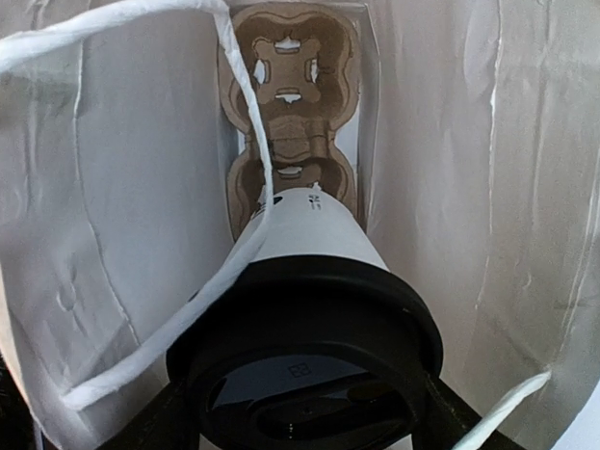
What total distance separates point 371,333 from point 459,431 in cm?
3.5

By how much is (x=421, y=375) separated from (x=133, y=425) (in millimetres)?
74

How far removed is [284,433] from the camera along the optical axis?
8.8 centimetres

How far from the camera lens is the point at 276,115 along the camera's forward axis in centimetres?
24.8

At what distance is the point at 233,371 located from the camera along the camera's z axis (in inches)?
2.87

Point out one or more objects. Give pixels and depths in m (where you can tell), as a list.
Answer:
- black lid [306,378]: 0.077 m
- takeout coffee [311,238]: 0.103 m
- cardboard cup carrier [289,118]: 0.249 m
- white bag handle [181,320]

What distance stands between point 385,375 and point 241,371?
35 millimetres

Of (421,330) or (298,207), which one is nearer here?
(421,330)

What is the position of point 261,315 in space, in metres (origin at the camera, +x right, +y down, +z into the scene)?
(-0.009, 0.021, 0.075)

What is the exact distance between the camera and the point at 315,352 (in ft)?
0.221

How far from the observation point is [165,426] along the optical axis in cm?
7.0

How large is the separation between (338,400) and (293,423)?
1.7 cm

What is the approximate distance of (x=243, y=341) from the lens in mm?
70

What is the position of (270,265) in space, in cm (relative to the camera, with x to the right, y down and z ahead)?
(-0.7, 1.0, 8.1)

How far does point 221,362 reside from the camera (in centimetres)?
6.9

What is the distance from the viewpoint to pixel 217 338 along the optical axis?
0.244 feet

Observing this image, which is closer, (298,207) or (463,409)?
(463,409)
